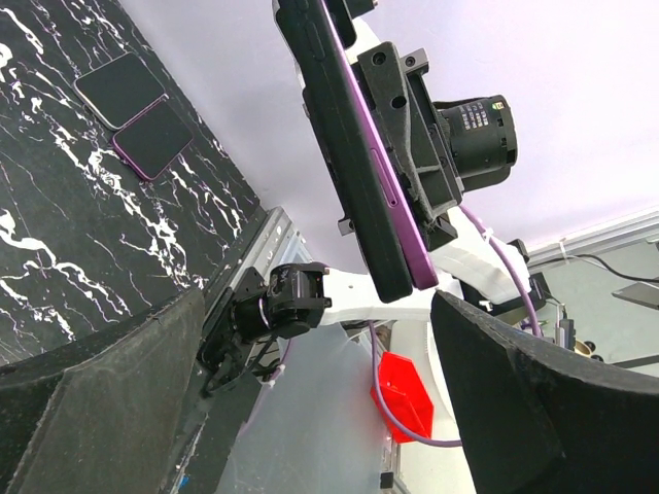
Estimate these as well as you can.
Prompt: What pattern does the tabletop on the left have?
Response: It has a marble-like pattern of white veins on a black background.

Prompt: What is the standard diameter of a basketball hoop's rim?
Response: 18 inches (about 46 cm)

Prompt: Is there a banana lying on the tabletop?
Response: No, there is no banana on the tabletop.

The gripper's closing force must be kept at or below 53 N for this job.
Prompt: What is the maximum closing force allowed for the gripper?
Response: The maximum closing force allowed is 53 N.

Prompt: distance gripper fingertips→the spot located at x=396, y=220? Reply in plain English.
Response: Straight-line range from the fingertips to the spot located at x=396, y=220: 0.043 metres.

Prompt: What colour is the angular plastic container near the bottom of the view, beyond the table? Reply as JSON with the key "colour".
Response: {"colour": "red"}

